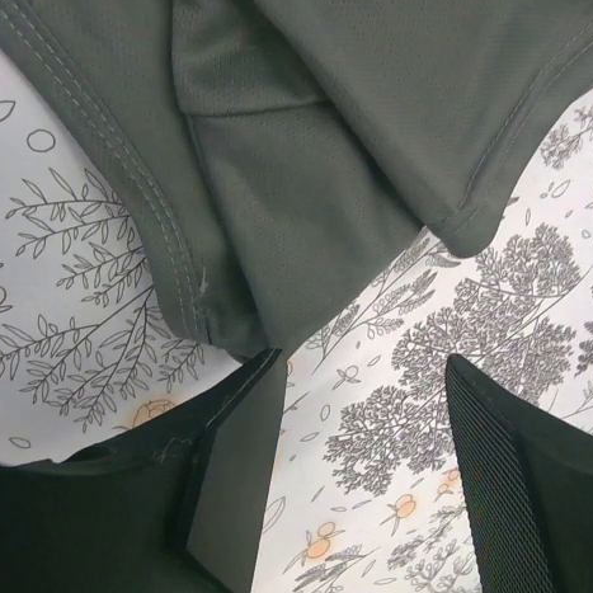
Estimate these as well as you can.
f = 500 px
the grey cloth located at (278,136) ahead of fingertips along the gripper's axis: 0.05 m
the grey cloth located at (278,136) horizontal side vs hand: left
